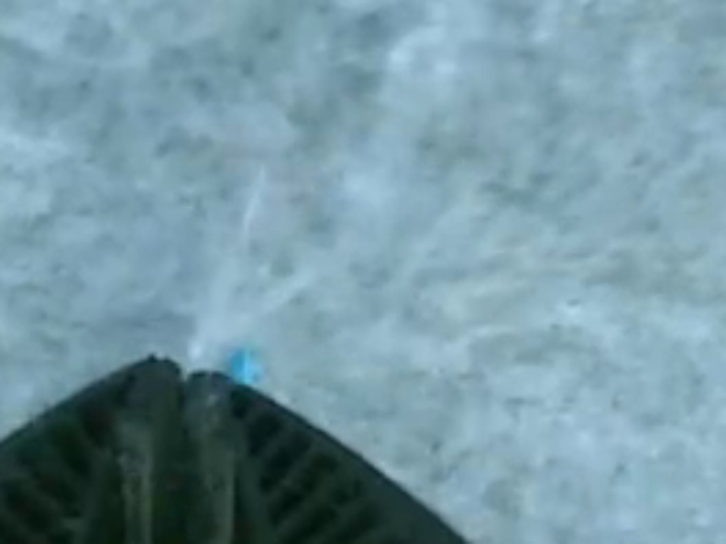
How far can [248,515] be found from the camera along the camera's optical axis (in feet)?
0.353

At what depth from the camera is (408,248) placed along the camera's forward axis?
0.419 ft

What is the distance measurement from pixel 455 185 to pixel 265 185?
1.9 cm

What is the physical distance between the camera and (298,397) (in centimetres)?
13.7

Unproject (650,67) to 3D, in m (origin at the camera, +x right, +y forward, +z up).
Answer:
(0.027, 0.120, 0.020)

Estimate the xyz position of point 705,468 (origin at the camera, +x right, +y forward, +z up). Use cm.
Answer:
(3.8, 14.7, -2.2)

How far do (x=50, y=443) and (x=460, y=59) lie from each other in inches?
2.02

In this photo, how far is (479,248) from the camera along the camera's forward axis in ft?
0.422

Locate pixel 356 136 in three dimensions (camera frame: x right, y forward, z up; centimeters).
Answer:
(-0.1, 12.0, 1.3)

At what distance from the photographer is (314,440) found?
0.377 ft

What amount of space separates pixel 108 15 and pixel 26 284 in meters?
0.031

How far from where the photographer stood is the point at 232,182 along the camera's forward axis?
0.121 metres

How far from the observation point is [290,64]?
115 mm

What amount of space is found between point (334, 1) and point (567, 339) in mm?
46

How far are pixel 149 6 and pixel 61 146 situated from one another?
1.7 cm

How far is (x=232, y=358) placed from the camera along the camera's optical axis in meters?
0.133

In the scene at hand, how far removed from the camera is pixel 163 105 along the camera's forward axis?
0.380 ft

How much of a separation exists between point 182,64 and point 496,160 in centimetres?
3.2
